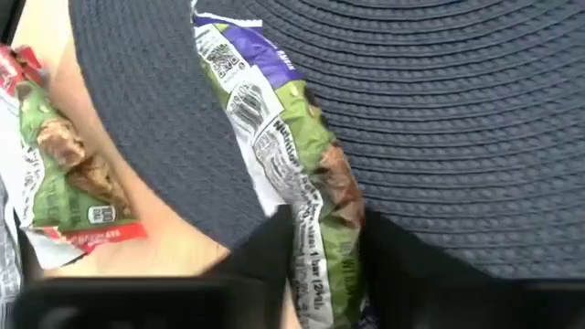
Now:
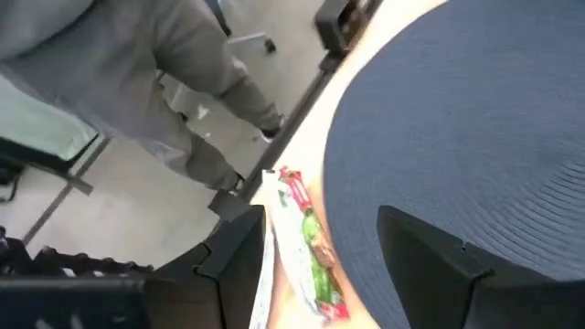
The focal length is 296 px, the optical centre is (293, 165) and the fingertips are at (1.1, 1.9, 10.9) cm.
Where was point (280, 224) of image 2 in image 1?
out of view
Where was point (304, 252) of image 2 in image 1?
[34, 160]
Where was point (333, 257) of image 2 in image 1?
[89, 152]
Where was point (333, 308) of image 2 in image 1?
[101, 231]
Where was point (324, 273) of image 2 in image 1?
[63, 179]
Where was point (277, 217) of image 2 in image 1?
out of view
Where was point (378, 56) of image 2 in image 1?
out of view
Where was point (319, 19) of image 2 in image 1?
out of view
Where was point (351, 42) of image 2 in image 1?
out of view
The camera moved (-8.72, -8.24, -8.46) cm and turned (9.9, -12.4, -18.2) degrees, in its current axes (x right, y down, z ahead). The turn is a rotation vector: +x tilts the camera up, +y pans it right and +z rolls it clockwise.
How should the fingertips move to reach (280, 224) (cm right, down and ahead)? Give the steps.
In image 1: out of view, so can't triangulate
Depth ≈ 24.8 cm
Right of the camera = (x − centre x) × depth / focal length = (280 − 293) × 24.8 / 296 = -1.1 cm
Down from the camera = (y − centre y) × depth / focal length = (224 − 165) × 24.8 / 296 = 4.9 cm
From the fingertips = (right, down, depth) − fingertips = (-1.1, 4.9, 24.8) − (1.1, 1.9, 10.9) = (-2.2, 3.0, 13.9) cm
Would the fingertips close on that exact spot? no
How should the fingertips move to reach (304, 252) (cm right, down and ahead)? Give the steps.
In image 1: (34, 160)
Lens distortion: small
With the camera's turn undone = (34, 160) rotated by (-9.9, 12.4, 18.2) degrees = (136, 148)
Parallax in x = 136 − 304 = -168 px
Pixels from centre = 136 − 293 = -157 px
Depth = (focal length × move right − pixels from centre × move ahead) / parallax = (296 × (-8.72) − (-157) × (-8.46)) / (-168) = (-2581.12 − 1328.22) / (-168) = -3909.34 / (-168) = 23.3 cm
Right of the camera = (x − centre x) × depth / focal length = (304 − 293) × 23.3 / 296 = 0.9 cm
Down from the camera = (y − centre y) × depth / focal length = (252 − 165) × 23.3 / 296 = 6.8 cm
From the fingertips = (right, down, depth) − fingertips = (0.9, 6.8, 23.3) − (1.1, 1.9, 10.9) = (-0.2, 4.9, 12.4) cm
Would the fingertips close on that exact spot? no
